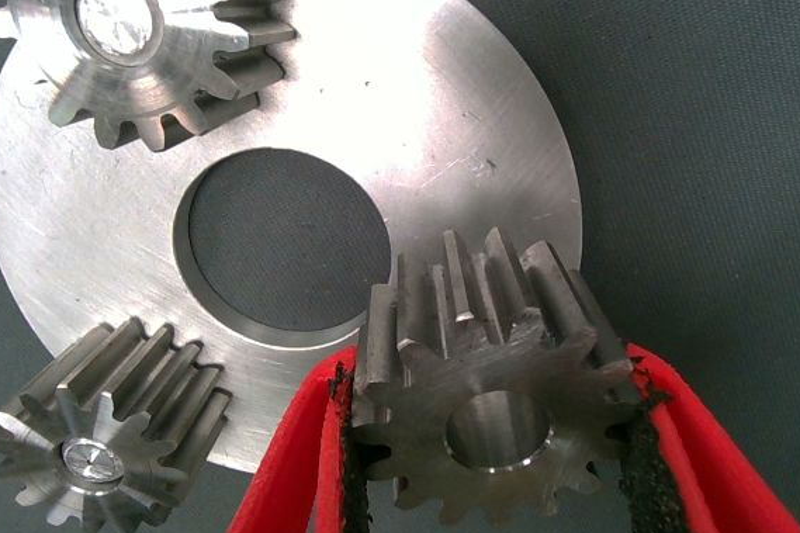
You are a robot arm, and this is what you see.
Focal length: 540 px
Q: Tell me how wide the smaller gear near [491, 401] is. A rough figure will do.
A: approximately 4 centimetres
Q: Say which is more distant from the camera: the smaller gear near [491, 401] or the plate near [449, 99].
A: the plate
Q: dist the plate near [449, 99] to the smaller gear near [491, 401]? A rough figure will do.
A: approximately 6 centimetres
